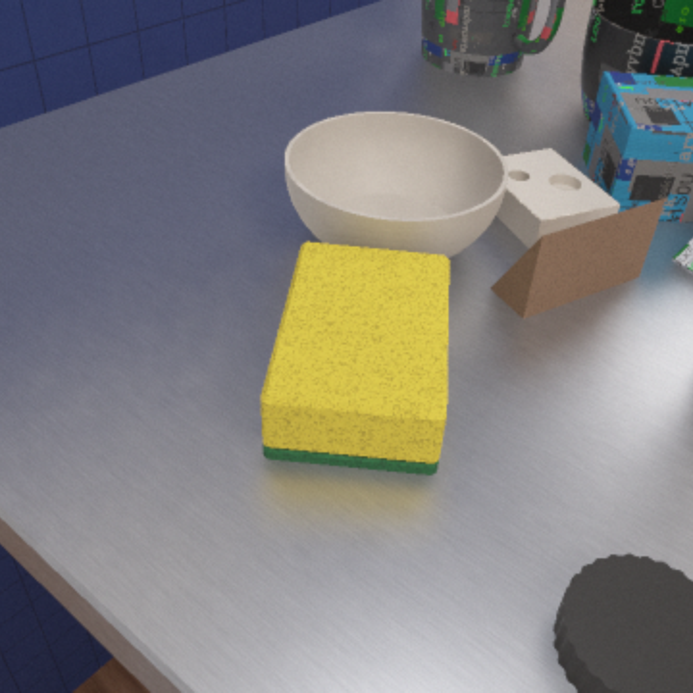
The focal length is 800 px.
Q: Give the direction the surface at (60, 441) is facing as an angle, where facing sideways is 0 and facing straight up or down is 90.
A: 90 deg
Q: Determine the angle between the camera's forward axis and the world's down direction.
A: 49 deg
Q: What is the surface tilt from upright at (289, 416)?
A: 0 deg
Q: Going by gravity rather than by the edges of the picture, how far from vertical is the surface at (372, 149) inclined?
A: 22 deg
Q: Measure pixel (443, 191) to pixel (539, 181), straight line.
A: 0.053 metres
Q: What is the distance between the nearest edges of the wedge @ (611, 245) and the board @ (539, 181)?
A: 0.011 metres
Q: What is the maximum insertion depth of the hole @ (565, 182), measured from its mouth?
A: 0.006 metres
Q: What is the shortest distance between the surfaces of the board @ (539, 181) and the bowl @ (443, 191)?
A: 0.014 metres
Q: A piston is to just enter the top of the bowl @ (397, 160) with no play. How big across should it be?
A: 0.106 metres
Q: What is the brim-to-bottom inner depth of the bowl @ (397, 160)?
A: 0.039 metres
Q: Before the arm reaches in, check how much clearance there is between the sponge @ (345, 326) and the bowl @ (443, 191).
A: 0.005 metres
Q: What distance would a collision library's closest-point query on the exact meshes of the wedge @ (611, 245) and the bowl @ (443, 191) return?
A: 0.022 metres
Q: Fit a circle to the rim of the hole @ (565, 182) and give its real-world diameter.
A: 0.018 metres
